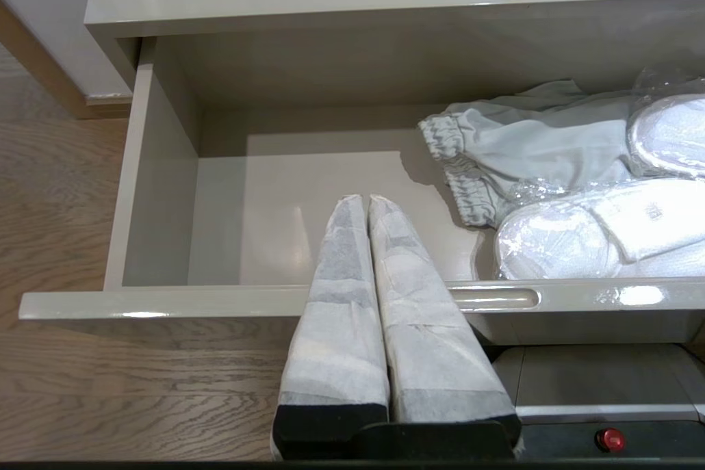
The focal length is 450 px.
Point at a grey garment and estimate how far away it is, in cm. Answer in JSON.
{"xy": [530, 145], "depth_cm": 51.3}
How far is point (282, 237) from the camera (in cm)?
53.4
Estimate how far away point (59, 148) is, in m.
1.068
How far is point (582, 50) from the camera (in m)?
0.472
